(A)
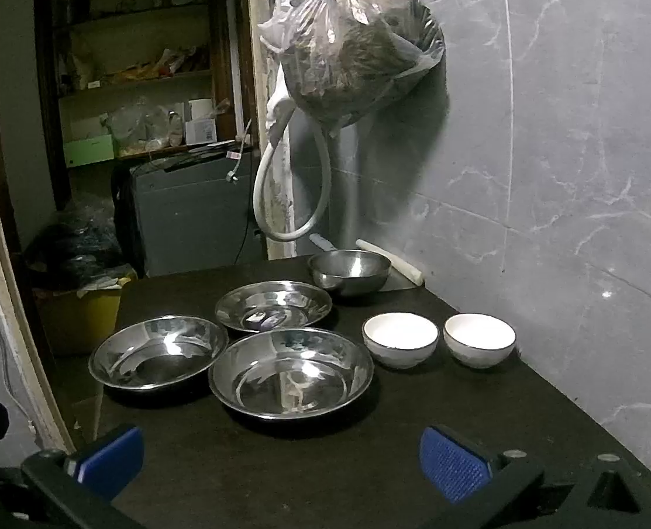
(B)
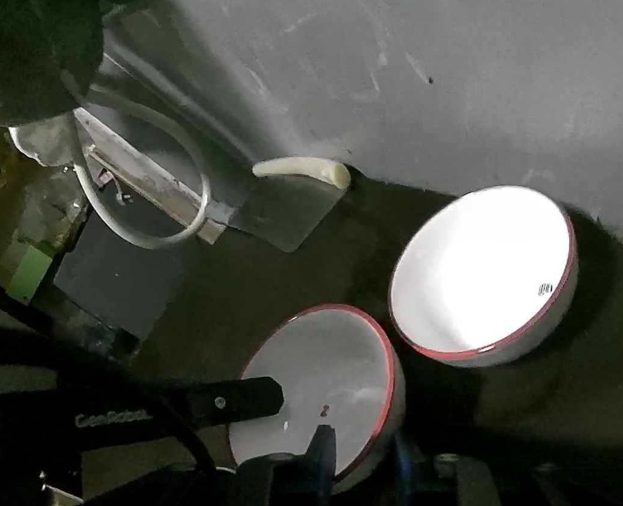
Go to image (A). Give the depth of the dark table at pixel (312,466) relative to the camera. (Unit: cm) The dark table at pixel (312,466) appears at a camera distance of 33.8 centimeters.
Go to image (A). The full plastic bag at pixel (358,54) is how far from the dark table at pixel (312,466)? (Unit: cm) The distance of the dark table at pixel (312,466) from the full plastic bag at pixel (358,54) is about 51.4 centimeters.
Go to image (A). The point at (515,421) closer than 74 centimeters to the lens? Yep
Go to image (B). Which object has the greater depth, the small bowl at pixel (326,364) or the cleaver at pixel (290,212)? Between the small bowl at pixel (326,364) and the cleaver at pixel (290,212), the more distant from the lens is the cleaver.
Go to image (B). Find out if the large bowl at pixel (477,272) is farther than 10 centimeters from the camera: Yep
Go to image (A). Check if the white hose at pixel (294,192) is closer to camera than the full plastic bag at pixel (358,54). Nope
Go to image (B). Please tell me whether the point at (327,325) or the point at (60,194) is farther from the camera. Of the two, the point at (327,325) and the point at (60,194), the farther is the point at (60,194).
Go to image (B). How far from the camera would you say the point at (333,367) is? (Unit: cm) The distance between the lens and the point at (333,367) is 17.9 centimeters.
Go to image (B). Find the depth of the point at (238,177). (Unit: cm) From the look of it, the point at (238,177) is 74.7 centimeters from the camera.
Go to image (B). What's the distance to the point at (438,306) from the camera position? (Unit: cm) The distance from the camera to the point at (438,306) comes out to 17.3 centimeters.
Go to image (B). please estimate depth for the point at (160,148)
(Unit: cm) From where the picture was taken, the point at (160,148) is about 72.8 centimeters away.
